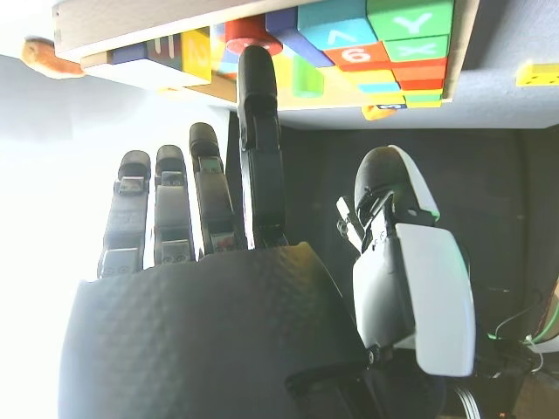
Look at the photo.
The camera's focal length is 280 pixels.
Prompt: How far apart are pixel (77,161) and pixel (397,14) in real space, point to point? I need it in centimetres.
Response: ~46.7 centimetres.

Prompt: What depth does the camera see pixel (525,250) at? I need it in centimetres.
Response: ~79.9 centimetres.

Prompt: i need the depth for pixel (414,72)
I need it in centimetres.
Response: ~17.3 centimetres.

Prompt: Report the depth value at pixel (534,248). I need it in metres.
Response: ~0.797 metres.

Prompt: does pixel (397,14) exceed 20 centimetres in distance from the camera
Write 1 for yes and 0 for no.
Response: 0

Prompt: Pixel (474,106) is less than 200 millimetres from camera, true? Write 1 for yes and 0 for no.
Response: 0

